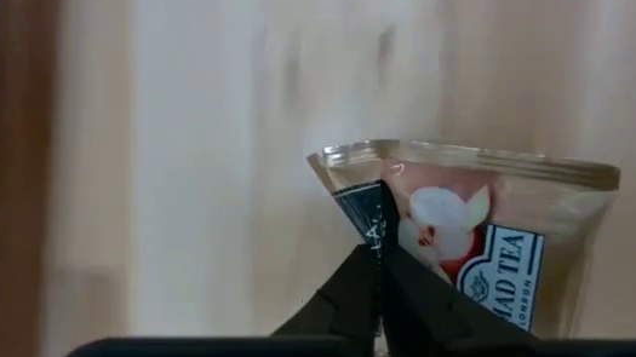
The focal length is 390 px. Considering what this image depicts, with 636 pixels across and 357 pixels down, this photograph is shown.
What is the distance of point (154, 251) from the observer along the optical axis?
0.12 m

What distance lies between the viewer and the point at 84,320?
13.1 cm

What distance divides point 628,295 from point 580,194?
30 millimetres

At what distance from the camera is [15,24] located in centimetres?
12.4

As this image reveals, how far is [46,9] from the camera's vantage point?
0.12 metres

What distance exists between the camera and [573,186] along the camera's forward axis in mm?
81

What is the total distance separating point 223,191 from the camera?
112 millimetres

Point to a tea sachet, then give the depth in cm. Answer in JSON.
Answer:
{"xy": [487, 234], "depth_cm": 8.6}

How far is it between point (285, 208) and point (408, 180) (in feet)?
0.12

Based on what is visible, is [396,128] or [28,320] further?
[28,320]

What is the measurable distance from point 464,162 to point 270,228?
5.4cm

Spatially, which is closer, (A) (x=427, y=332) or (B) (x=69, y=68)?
(A) (x=427, y=332)

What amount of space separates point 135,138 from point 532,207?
108 mm

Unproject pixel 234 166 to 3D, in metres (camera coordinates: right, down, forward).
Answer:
(-0.023, -0.003, 0.111)

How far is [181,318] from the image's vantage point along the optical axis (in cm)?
12.1

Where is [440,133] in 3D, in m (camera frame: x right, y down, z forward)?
(0.030, -0.011, 0.094)

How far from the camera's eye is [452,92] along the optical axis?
3.66 inches
